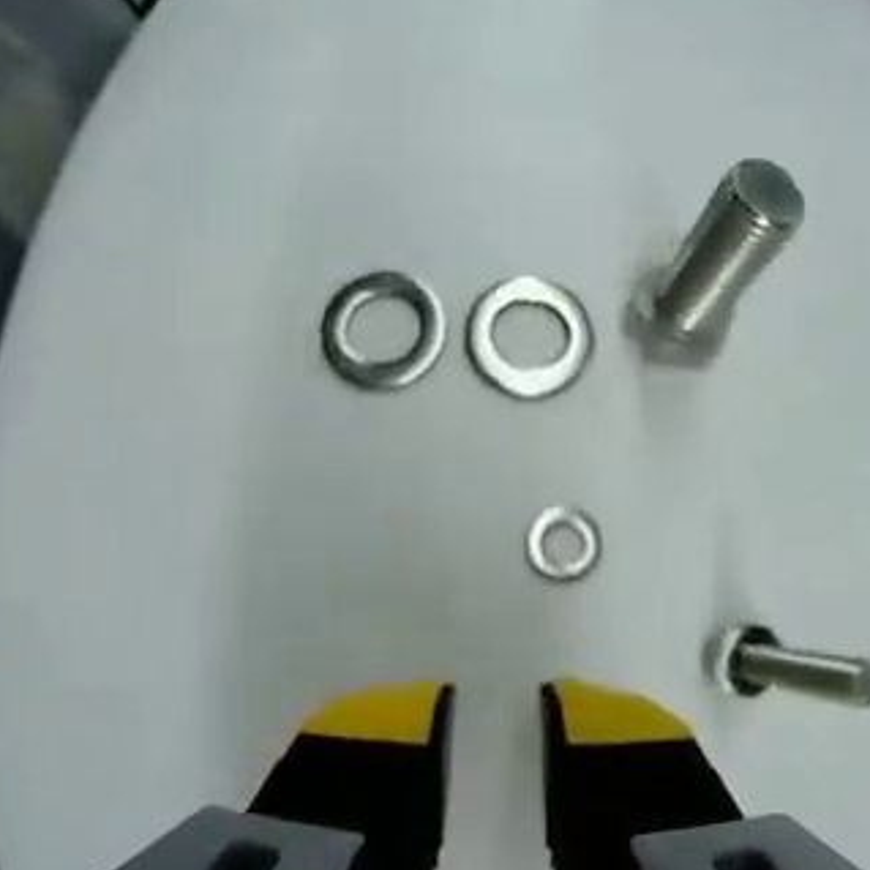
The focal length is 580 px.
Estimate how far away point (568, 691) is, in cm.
9.8
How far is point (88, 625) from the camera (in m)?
0.14
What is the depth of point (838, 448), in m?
0.15
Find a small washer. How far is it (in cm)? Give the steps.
Position in the image: (380, 377)
Endpoints: (323, 330), (445, 330)
Apparent size = 445 - 323 = 122 px
True size: about 3.5 cm
Distance from the camera = focal length * true size / apparent size = 580 * 3.5 / 122 = 16.6 cm
